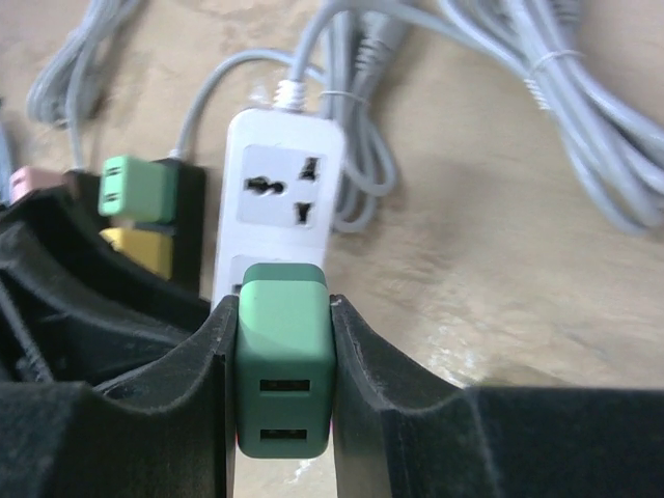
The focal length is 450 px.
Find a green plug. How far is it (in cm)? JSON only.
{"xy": [284, 357], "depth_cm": 10.7}
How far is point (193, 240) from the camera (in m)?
0.35
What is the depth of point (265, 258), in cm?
20.9
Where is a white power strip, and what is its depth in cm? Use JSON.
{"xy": [287, 145], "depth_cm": 19.4}
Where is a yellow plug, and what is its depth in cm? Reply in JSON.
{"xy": [146, 246], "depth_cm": 31.1}
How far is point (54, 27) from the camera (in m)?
0.52
